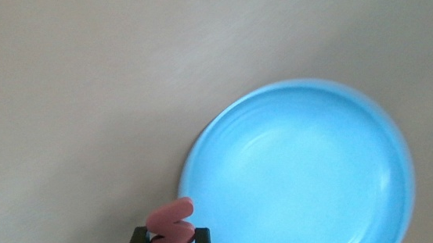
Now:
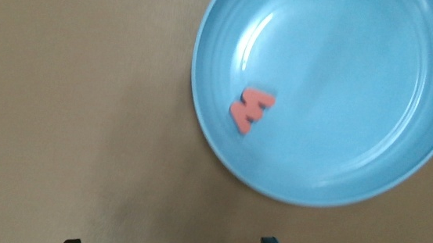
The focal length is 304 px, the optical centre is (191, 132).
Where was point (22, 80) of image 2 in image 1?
[48, 90]
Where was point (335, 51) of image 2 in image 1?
[310, 177]
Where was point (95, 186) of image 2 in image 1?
[68, 204]
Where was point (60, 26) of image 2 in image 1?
[102, 62]
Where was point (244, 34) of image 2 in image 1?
[247, 135]
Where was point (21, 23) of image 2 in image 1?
[71, 45]
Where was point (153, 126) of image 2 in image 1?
[142, 175]
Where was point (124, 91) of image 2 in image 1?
[131, 136]
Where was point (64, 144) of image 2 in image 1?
[58, 157]
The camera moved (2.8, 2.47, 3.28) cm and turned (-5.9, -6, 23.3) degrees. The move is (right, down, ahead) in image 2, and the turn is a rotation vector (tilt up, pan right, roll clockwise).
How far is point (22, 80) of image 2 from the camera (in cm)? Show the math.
Same point in image 1: (48, 90)
Lens distortion: small
With the camera's turn undone = (48, 90) rotated by (5.9, 6, -23.3) degrees = (72, 113)
Disparity in x = 72 - 22 = 50 px
Pixels from centre = 72 - 191 = -119 px
Depth = (focal length × move right - pixels from centre × move ahead) / disparity = (304 × 2.8 - (-119) × 3.28) / 50 = (851.2 - (-390.32)) / 50 = 1241.52 / 50 = 24.8 cm
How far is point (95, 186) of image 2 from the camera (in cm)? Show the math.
Same point in image 1: (68, 204)
Lens distortion: small
With the camera's turn undone = (68, 204) rotated by (5.9, 6, -23.3) degrees = (135, 205)
Disparity in x = 135 - 95 = 40 px
Pixels from centre = 135 - 191 = -56 px
Depth = (focal length × move right - pixels from centre × move ahead) / disparity = (304 × 2.8 - (-56) × 3.28) / 40 = (851.2 - (-183.68)) / 40 = 1034.88 / 40 = 25.9 cm
